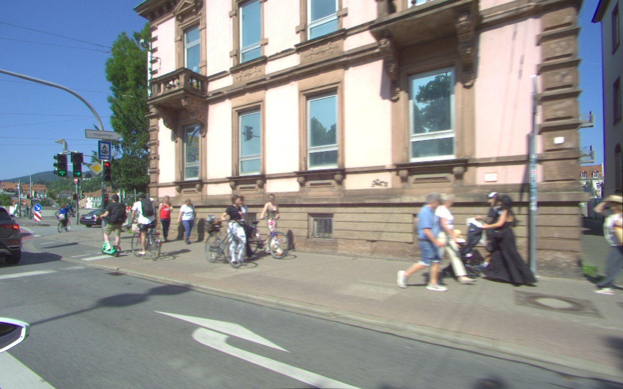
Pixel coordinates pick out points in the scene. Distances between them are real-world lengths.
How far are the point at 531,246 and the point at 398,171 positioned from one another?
3.39 meters

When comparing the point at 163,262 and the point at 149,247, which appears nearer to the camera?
the point at 163,262

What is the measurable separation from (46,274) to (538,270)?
34.5 ft

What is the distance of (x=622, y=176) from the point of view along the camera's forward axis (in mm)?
18101

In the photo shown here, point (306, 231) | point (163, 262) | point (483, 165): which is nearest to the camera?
point (483, 165)

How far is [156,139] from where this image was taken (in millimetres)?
14548

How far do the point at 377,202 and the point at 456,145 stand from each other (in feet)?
7.82

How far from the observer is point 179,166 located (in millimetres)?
13614

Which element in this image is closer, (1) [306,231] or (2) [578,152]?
(2) [578,152]

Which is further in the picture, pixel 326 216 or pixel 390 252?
pixel 326 216

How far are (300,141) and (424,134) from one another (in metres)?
3.77

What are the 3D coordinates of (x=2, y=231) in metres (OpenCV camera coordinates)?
(-7.71, 0.75, 7.93)

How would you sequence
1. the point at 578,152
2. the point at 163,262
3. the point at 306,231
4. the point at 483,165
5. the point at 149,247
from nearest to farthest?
1. the point at 578,152
2. the point at 483,165
3. the point at 163,262
4. the point at 149,247
5. the point at 306,231

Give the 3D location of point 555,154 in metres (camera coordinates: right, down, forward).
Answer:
(5.10, -0.92, 6.66)

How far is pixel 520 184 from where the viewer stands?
7.07m

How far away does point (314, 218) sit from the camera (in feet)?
33.0

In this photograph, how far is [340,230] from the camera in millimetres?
9390

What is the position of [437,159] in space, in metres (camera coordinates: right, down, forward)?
(3.21, -1.00, 8.13)

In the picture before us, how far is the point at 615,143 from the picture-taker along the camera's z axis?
19.7 metres

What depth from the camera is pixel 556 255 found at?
6.63 meters

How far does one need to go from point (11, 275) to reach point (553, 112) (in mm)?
12092

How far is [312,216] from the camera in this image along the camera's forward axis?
1002 cm

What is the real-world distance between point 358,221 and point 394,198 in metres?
1.26
